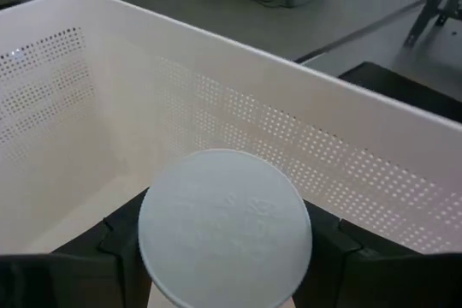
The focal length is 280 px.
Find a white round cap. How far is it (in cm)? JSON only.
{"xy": [225, 226], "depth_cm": 7.0}
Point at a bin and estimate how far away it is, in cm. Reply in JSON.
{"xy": [76, 121], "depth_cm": 27.6}
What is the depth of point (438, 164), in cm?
12.2
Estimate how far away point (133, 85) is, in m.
0.243
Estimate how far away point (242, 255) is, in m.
0.067
